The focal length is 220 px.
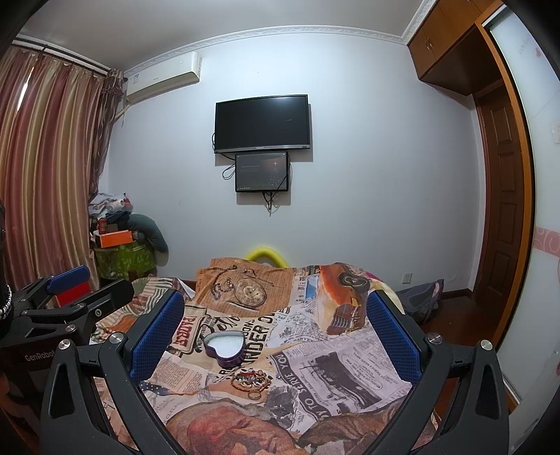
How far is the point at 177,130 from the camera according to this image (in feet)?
5.366

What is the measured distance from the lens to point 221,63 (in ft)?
4.853

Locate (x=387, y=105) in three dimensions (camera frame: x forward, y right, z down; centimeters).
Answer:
(136.5, 93.7, -102.8)

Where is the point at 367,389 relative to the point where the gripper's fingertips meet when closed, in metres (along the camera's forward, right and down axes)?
(0.159, 0.171, 0.252)

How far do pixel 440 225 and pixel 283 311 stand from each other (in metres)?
1.666

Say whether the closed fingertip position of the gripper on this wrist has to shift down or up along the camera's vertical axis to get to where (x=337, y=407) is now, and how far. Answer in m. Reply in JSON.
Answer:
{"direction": "down", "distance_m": 0.236}

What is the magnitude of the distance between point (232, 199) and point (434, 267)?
73.44 inches

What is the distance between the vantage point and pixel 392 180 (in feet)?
4.812

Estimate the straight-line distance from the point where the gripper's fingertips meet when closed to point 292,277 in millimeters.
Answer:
887

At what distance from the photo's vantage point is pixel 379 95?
4.457 ft

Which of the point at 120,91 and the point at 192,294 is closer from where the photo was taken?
the point at 192,294

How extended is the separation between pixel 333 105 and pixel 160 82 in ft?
5.147

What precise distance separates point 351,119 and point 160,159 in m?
1.660

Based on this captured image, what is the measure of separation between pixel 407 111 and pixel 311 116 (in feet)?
2.806

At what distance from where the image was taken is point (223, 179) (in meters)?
1.651

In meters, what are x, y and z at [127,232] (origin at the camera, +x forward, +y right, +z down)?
(1.415, -1.135, 0.006)

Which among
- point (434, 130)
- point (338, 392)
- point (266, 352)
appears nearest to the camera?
point (338, 392)

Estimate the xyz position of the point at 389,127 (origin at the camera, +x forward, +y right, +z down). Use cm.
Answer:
(139.9, 92.8, -82.4)

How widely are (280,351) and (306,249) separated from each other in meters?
1.268

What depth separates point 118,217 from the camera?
1416mm

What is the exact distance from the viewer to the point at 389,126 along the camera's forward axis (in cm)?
139.6

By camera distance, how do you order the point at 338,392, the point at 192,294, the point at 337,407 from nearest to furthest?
1. the point at 337,407
2. the point at 338,392
3. the point at 192,294

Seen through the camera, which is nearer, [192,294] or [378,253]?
[192,294]

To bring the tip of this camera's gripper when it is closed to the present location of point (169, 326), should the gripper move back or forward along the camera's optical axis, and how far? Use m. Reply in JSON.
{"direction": "back", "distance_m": 0.040}

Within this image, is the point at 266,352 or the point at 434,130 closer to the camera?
the point at 266,352

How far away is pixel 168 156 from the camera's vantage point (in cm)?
168.3

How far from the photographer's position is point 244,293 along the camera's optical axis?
2.632 feet
